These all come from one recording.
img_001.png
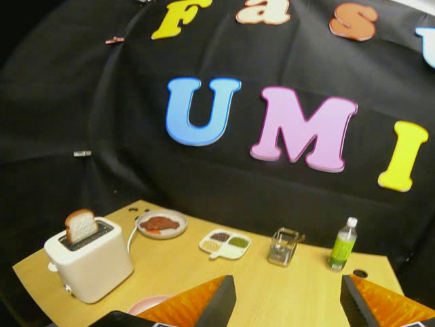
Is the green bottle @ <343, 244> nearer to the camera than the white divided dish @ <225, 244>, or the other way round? The green bottle
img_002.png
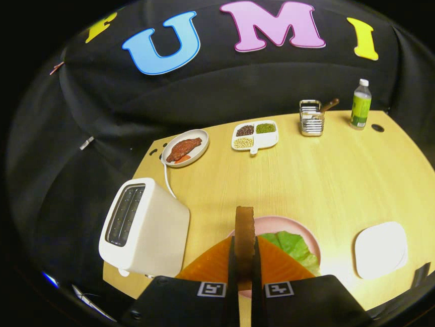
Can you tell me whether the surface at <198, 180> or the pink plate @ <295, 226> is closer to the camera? The pink plate @ <295, 226>
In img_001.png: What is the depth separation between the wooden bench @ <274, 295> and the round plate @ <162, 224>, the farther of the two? 35.4 cm
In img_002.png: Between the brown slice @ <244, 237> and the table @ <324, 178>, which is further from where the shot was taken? The table
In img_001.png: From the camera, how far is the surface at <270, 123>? 77.8 cm
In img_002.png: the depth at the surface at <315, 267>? 19.6 cm
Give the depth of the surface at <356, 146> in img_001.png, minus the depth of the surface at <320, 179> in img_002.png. 32.5 cm
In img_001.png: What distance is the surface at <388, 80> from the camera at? 58.3 cm
